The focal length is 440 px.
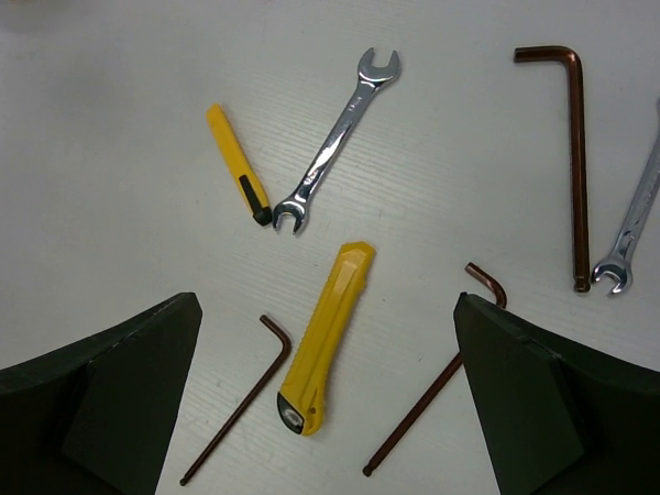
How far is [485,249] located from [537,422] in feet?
0.63

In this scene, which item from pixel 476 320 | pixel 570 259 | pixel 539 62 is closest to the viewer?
pixel 476 320

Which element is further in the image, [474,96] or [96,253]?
[96,253]

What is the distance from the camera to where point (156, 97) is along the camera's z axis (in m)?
0.34

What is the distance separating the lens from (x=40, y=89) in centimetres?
37.4

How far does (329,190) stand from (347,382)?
128mm

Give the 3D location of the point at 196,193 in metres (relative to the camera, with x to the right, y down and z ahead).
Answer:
(-0.100, -0.041, 0.324)

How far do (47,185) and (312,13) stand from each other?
0.849ft

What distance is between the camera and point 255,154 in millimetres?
317

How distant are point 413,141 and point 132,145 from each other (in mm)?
221

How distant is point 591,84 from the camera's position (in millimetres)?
272

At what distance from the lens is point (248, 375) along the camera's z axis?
0.29 m

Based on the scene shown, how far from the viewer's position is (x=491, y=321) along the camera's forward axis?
4.51 inches

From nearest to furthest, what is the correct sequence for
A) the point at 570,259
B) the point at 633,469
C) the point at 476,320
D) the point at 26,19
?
the point at 633,469
the point at 476,320
the point at 570,259
the point at 26,19

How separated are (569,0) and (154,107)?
30.9cm

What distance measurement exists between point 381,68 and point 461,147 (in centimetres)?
8.0

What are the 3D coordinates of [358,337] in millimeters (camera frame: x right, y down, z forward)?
(18, 58, 282)

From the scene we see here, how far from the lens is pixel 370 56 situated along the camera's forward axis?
0.30 metres

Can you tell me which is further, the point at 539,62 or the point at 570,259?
the point at 539,62

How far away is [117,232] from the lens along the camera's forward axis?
335 millimetres

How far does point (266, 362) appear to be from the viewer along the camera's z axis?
0.961 feet

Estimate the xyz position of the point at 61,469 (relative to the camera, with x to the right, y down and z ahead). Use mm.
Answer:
(-47, 39, 75)

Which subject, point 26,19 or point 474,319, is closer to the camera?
point 474,319
